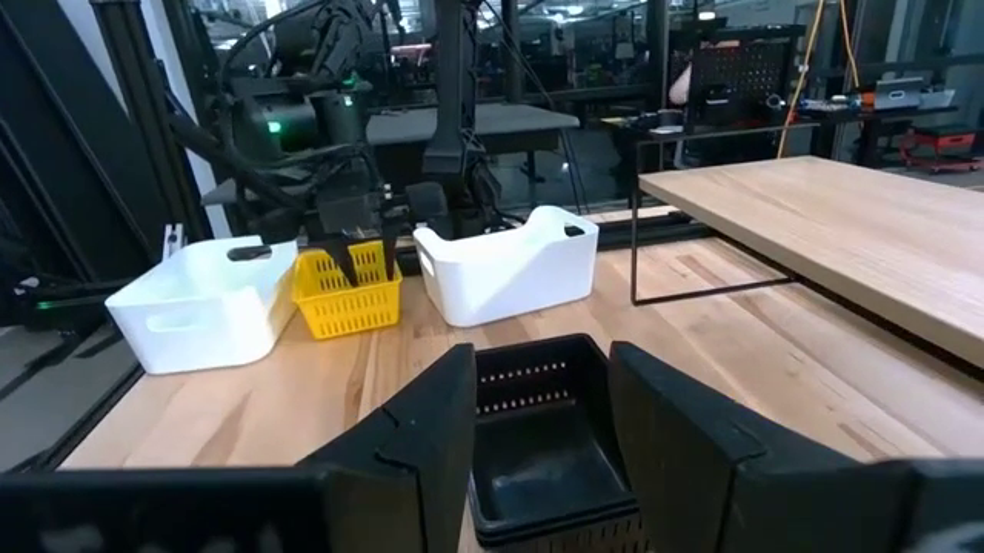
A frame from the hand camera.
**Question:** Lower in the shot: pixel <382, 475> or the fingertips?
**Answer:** pixel <382, 475>

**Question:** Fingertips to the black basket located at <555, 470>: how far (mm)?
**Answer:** 251 millimetres

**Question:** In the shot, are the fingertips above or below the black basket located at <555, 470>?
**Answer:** above

